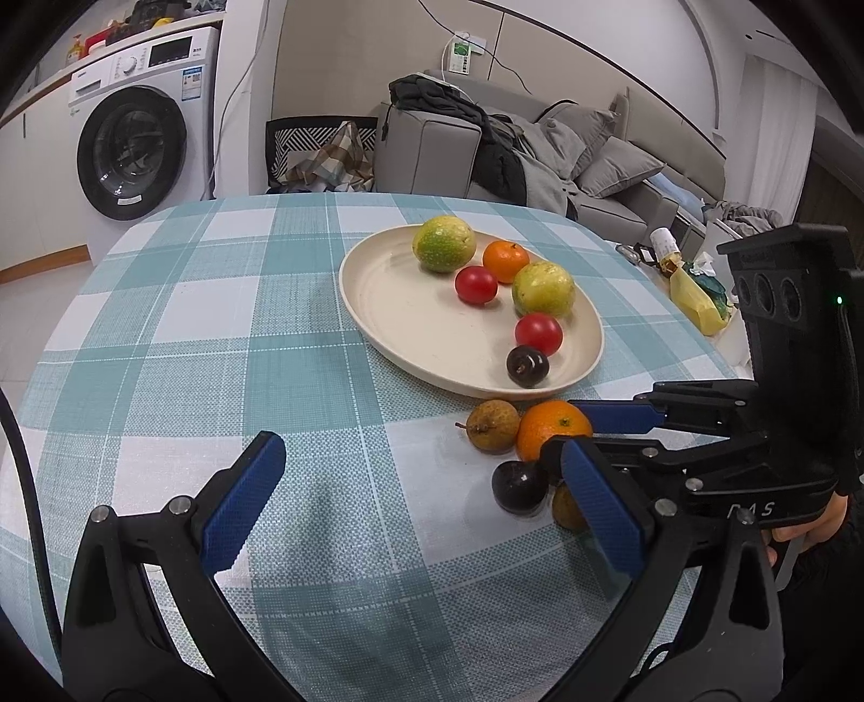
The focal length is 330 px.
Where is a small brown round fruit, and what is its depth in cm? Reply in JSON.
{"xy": [493, 423], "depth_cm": 15.2}
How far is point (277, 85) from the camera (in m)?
1.076
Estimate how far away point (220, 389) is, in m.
0.159
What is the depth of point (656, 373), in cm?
24.1
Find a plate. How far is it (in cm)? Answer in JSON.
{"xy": [409, 313], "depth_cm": 23.0}
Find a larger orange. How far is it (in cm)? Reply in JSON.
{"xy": [553, 418], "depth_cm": 14.8}
